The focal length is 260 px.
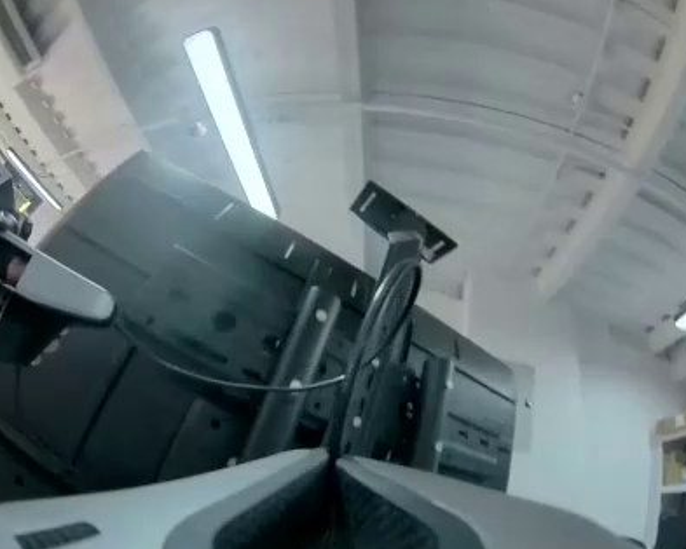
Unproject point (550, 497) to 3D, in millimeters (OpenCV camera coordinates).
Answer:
(1323, 1318, 1030)

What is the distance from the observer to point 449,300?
210.4cm

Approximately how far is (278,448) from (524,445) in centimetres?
180.9

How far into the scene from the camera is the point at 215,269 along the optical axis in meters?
0.343

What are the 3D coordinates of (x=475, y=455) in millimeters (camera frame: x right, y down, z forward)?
(251, 326, 387)

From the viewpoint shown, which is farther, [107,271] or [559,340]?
[559,340]

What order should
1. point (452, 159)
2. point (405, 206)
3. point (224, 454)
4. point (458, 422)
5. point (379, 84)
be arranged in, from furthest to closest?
point (452, 159) → point (379, 84) → point (405, 206) → point (458, 422) → point (224, 454)

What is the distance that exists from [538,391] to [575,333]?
70.5 centimetres

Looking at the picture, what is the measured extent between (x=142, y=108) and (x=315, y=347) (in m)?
2.543

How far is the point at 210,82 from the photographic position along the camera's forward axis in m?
1.115

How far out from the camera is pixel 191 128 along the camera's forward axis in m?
1.445

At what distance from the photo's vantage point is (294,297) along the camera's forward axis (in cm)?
47.7

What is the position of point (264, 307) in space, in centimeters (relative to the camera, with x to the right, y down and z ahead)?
(-10.8, 4.4, 34.9)

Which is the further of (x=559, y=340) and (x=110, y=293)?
(x=559, y=340)

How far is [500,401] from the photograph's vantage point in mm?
606

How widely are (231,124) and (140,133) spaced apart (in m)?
1.381

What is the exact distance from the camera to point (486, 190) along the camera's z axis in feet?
5.425

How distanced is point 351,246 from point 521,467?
210.3 cm

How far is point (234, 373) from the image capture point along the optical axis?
0.950 feet

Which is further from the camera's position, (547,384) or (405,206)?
(547,384)

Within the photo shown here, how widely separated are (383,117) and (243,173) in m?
0.911

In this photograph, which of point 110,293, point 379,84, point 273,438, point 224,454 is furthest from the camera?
point 379,84

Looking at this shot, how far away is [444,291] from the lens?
8.027ft
